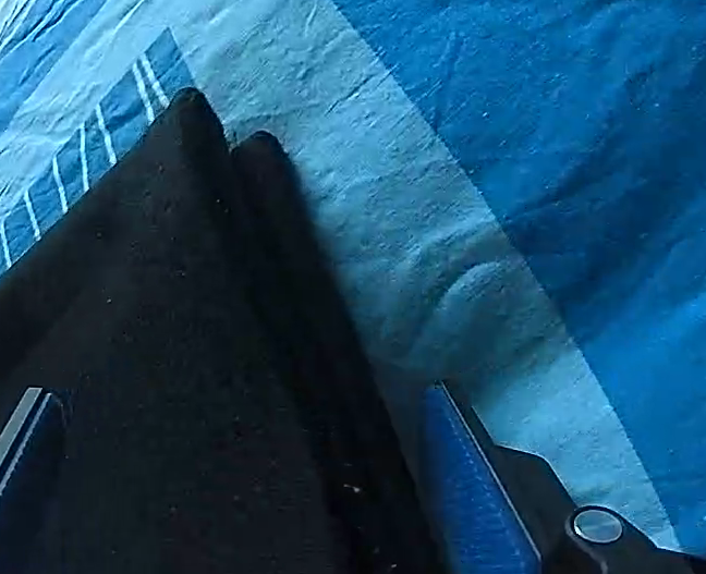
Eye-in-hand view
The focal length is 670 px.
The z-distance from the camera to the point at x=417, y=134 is 12.2 centimetres.
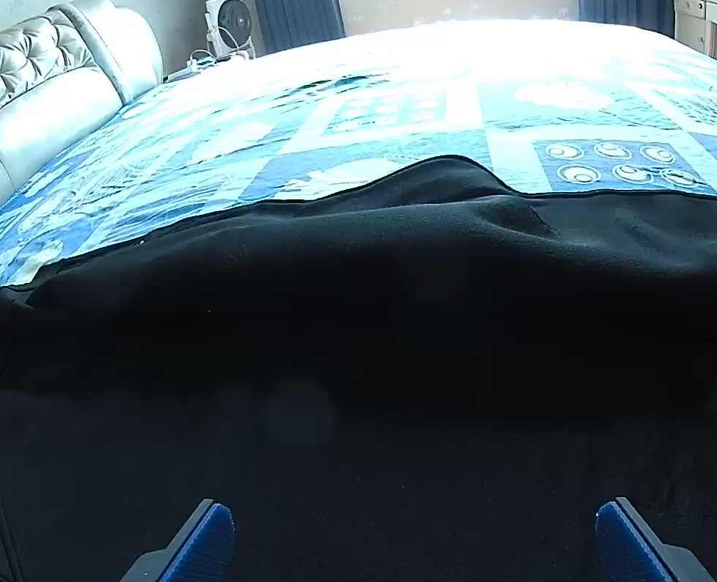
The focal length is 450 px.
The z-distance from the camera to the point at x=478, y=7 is 254.2 centimetres.
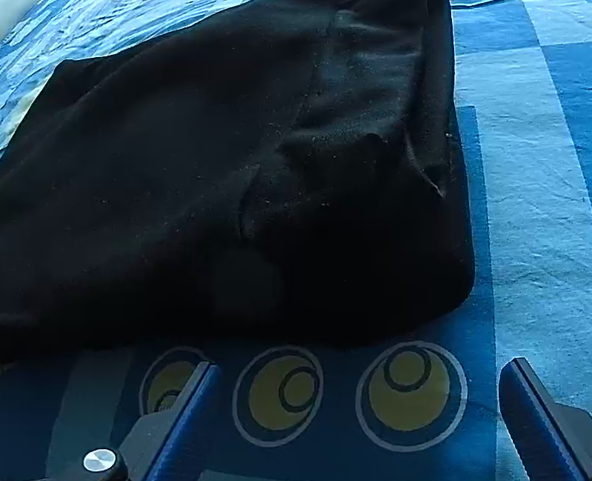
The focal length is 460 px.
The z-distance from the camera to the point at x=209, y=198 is 13.5 centimetres.
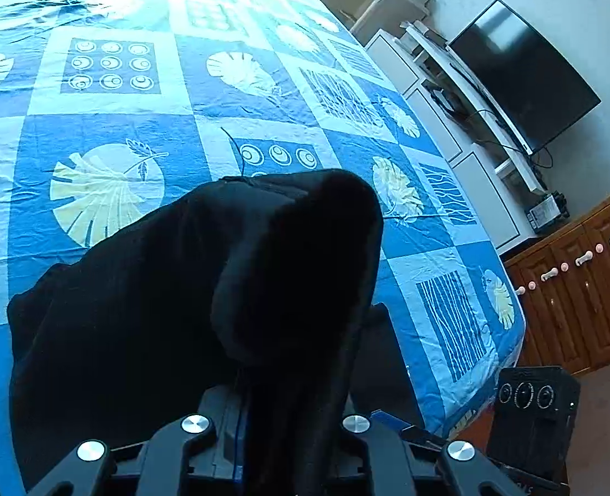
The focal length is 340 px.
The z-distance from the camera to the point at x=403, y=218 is 55.6 centimetres.
